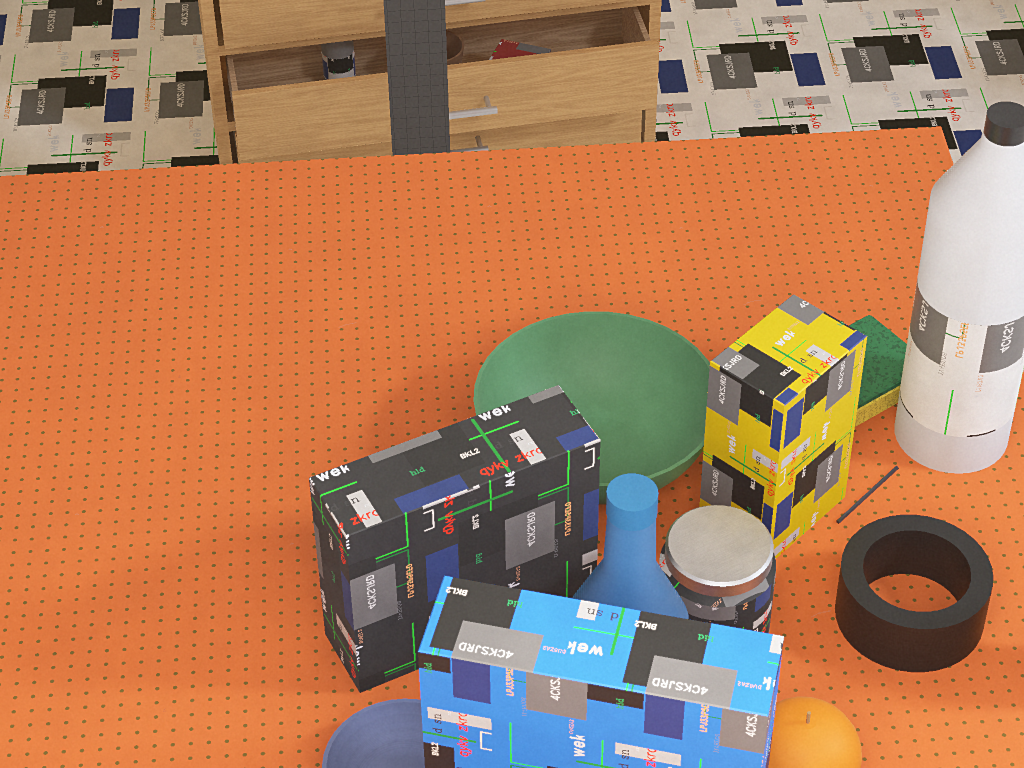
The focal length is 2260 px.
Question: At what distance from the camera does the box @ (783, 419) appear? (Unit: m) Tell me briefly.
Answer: Close to 1.56m.

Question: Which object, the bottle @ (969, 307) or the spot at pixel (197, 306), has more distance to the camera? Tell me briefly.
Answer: The farther one is the spot at pixel (197, 306).

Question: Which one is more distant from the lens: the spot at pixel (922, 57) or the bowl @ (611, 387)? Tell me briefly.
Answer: Farther: the spot at pixel (922, 57)

